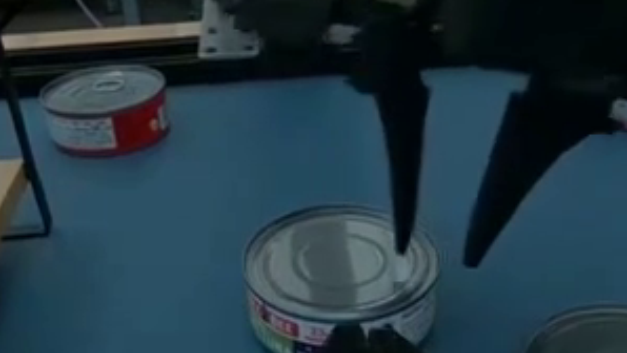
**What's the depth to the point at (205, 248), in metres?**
0.358

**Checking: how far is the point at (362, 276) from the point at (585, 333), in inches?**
3.5

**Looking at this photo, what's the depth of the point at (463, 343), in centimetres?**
29.1

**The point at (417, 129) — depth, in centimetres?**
25.9

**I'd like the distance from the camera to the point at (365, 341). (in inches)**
3.8

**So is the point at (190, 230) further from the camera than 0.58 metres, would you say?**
No.

